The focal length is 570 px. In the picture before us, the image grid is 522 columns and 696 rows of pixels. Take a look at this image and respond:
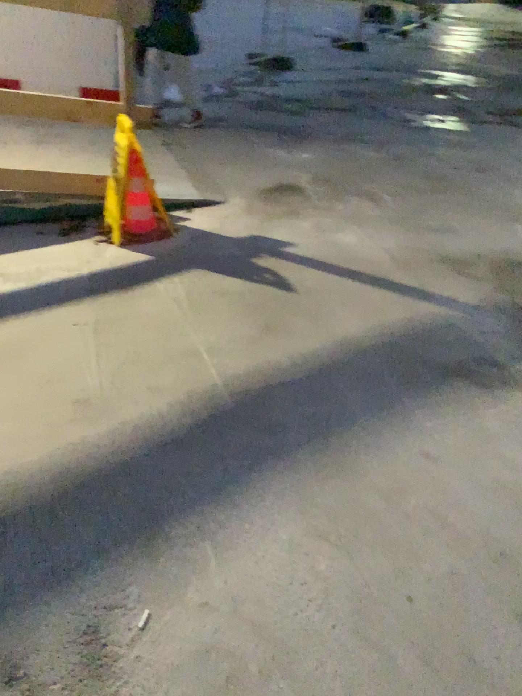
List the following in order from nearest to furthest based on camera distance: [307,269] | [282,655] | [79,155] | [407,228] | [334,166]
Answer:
[282,655], [307,269], [407,228], [79,155], [334,166]

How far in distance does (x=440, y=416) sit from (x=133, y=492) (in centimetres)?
110

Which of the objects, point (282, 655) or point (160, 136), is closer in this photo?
point (282, 655)

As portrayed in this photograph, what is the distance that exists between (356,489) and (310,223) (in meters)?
2.15

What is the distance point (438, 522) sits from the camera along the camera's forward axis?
167cm

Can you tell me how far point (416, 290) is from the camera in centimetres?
288

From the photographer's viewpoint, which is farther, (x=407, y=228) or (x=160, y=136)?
(x=160, y=136)

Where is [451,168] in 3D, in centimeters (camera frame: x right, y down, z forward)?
(156, -140, 469)

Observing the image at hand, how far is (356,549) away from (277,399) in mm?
668

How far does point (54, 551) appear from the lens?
1563 millimetres

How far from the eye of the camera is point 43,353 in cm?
233

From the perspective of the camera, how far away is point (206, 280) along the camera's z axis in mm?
2877

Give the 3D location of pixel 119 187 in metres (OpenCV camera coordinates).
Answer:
(-0.76, -0.83, 3.10)

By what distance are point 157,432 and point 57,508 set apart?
409 mm

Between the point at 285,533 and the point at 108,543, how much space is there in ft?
1.61

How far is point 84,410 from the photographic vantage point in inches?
80.4

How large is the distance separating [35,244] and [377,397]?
2094mm

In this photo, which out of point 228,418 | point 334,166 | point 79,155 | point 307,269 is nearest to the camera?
point 228,418

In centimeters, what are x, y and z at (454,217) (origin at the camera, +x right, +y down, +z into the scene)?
(128, -81, 379)

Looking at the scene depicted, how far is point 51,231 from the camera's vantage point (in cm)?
331

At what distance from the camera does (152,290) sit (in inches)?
109

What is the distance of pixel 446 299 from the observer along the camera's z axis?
9.30 ft
